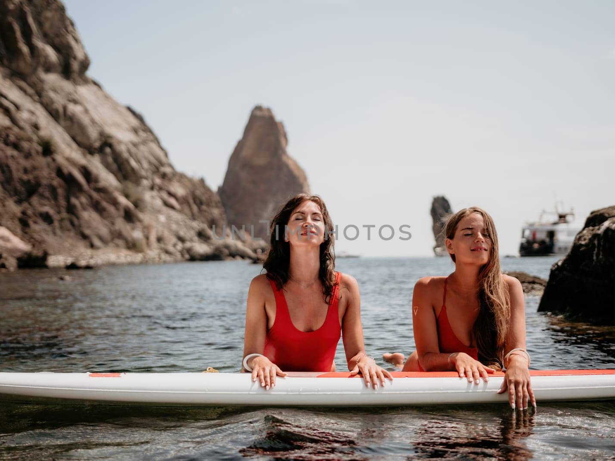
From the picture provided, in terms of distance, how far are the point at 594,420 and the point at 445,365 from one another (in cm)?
118

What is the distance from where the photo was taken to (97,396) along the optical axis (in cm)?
474

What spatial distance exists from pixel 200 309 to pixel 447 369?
41.0 ft

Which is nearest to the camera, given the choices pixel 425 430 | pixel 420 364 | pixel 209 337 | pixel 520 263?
pixel 425 430

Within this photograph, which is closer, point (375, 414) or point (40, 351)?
point (375, 414)

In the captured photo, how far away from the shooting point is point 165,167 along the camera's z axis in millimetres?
79475

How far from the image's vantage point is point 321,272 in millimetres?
4769

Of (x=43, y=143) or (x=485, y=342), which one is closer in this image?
(x=485, y=342)

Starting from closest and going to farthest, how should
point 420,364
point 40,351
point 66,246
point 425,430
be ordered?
point 425,430, point 420,364, point 40,351, point 66,246

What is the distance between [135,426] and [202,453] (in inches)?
35.1

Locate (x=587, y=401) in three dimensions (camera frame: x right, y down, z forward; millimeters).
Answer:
(2355, 1436, 4769)

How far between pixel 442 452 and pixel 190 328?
9031mm

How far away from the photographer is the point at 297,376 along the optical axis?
453 centimetres

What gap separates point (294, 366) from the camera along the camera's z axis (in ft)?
15.8

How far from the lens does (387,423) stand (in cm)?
426

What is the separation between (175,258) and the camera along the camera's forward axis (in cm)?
6595

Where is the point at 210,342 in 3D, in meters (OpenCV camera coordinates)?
(-1.70, 1.96, 9.99)

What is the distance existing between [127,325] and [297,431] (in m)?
8.97

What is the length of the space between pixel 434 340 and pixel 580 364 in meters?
3.46

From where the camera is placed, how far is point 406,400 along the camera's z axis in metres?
4.49

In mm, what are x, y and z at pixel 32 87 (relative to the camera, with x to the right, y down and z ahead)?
(-27916, -14548, 57797)

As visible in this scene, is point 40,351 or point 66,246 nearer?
point 40,351

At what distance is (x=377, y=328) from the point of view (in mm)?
11540
